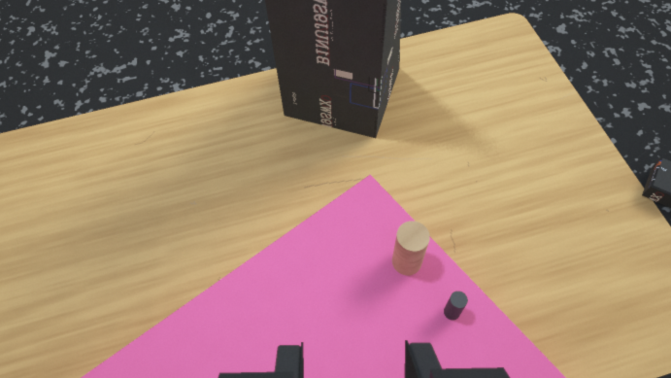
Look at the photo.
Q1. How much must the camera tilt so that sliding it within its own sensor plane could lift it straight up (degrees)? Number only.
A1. 61

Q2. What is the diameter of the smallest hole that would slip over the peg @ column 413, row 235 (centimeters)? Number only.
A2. 1.4

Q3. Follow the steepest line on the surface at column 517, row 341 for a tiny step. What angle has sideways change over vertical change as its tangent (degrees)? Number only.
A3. 90

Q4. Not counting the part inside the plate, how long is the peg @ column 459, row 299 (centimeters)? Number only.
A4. 1.8

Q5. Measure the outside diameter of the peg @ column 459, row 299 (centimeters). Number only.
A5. 0.7

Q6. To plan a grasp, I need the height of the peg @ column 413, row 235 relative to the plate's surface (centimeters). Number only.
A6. 2.8

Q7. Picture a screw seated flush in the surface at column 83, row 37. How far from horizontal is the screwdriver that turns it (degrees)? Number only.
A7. 90

